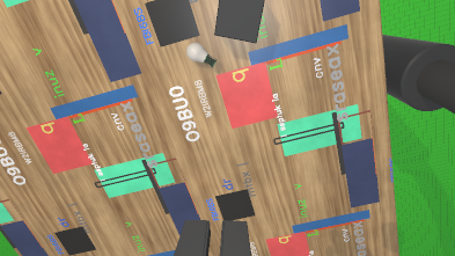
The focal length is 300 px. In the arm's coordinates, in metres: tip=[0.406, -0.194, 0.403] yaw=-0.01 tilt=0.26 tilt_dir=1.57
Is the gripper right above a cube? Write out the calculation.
Cube: pixel (239, 15)
Going straight down, the gripper lands at: (236, 78)
Gap right in the picture ≈ 0.003 m
Gap up in the picture ≈ 0.081 m
Picture right, in the arm's axes = (cos(yaw), sin(yaw)) = (cos(-0.01), sin(-0.01)) = (1.000, -0.010)
Picture up, in the arm's axes = (-sin(yaw), cos(yaw)) = (0.010, 1.000)
Move = gap right · picture right + gap up · picture up = 0.003 · (1.000, -0.010) + 0.081 · (0.010, 1.000) = (0.004, 0.081) m
Goal = tip + move = (0.406, -0.194) + (0.004, 0.081) = (0.410, -0.113) m
Distance to move = √(0.004² + 0.081²) = 0.081 m
Lined up (within 0.02 m)? 0.081 ≥ 0.02, so no
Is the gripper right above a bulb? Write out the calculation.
Bulb: pixel (199, 55)
Going straight down, the gripper lands at: (236, 78)
Gap right in the picture ≈ -0.047 m
Gap up in the picture ≈ 0.034 m
Picture right, in the arm's axes = (cos(yaw), sin(yaw)) = (cos(-0.01), sin(-0.01)) = (1.000, -0.010)
Picture up, in the arm's axes = (-sin(yaw), cos(yaw)) = (0.010, 1.000)
Move = gap right · picture right + gap up · picture up = -0.047 · (1.000, -0.010) + 0.034 · (0.010, 1.000) = (-0.047, 0.034) m
Goal = tip + move = (0.406, -0.194) + (-0.047, 0.034) = (0.359, -0.160) m
Distance to move = √((-0.047)² + 0.034²) = 0.058 m
Lined up (within 0.02 m)? 0.058 ≥ 0.02, so no
